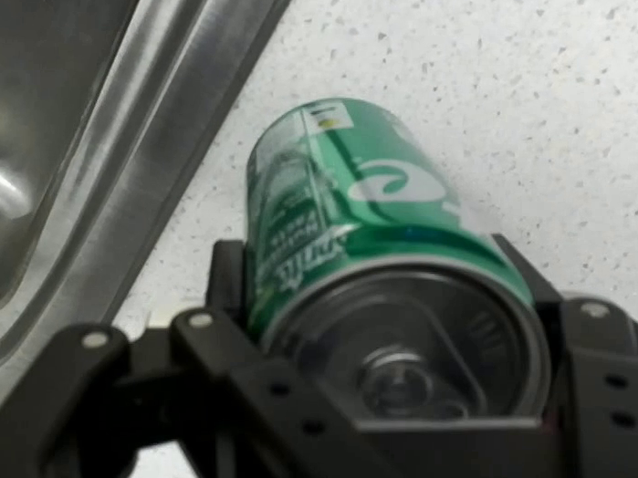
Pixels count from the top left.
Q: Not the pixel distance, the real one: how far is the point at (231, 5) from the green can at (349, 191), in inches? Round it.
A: 5 inches
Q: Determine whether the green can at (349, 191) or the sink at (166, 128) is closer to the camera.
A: The green can
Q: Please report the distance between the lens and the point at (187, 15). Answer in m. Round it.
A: 0.23 meters
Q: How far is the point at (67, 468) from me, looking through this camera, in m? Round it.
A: 0.09 meters
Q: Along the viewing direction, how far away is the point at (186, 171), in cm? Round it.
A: 27 centimeters
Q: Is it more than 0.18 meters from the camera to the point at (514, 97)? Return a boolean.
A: True
